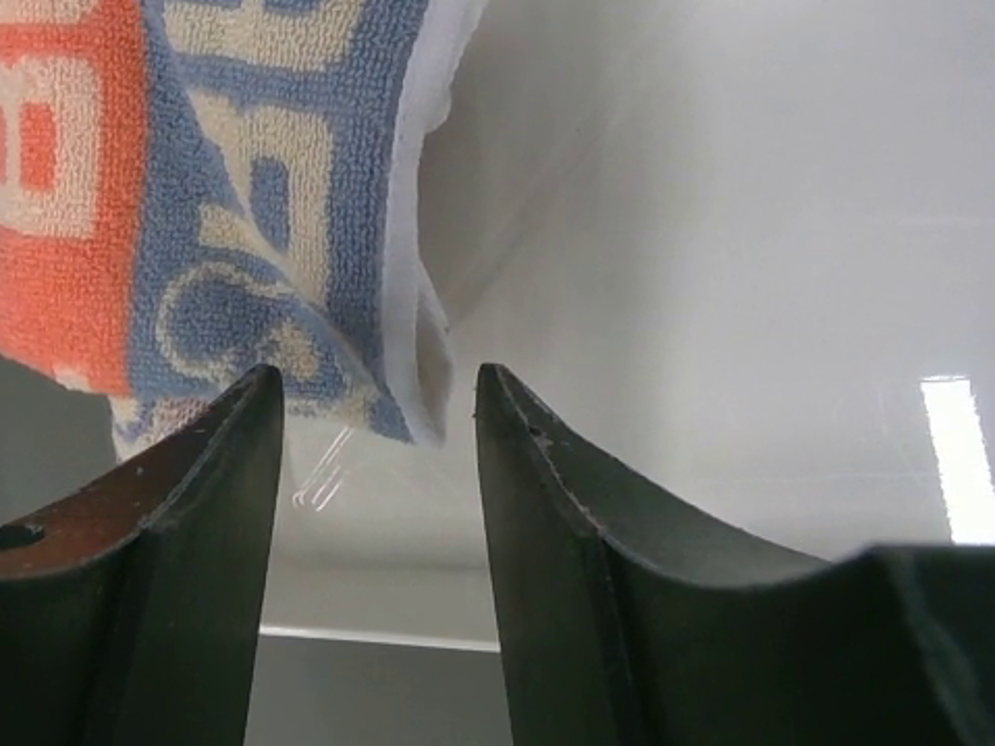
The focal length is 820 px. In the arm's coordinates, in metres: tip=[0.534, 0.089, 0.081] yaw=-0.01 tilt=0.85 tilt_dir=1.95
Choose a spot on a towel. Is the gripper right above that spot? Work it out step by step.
Towel: at (183, 44)
Where the gripper would land: (386, 376)
Error right in the picture ≈ -0.037 m
Error up in the picture ≈ 0.061 m
Picture right, in the arm's axes = (cos(yaw), sin(yaw)) = (cos(-0.01), sin(-0.01)) = (1.000, -0.010)
Picture up, in the arm's axes = (-sin(yaw), cos(yaw)) = (0.010, 1.000)
Move = error right × picture right + error up × picture up = -0.037 × (1.000, -0.010) + 0.061 × (0.010, 1.000) = (-0.036, 0.061) m
Goal = tip + move = (0.534, 0.089) + (-0.036, 0.061) = (0.498, 0.150) m
Distance to move = √((-0.036)² + 0.061²) = 0.071 m
Lined up (within 0.02 m)? 0.071 ≥ 0.02, so no
